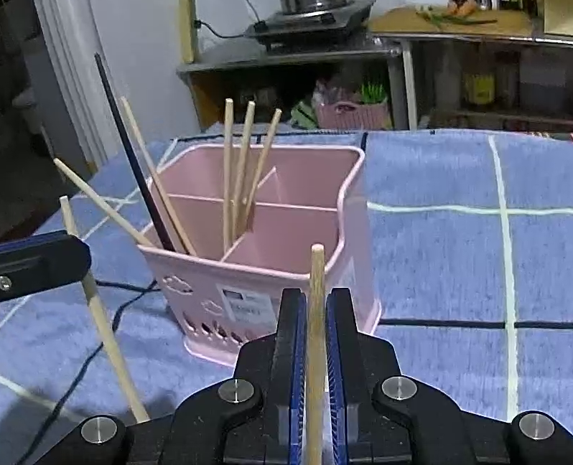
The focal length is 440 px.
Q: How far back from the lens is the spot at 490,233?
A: 15.3 inches
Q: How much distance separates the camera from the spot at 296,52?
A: 46.4 inches
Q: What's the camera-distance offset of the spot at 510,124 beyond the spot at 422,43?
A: 8.7 inches
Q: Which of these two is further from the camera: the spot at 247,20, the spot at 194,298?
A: the spot at 247,20
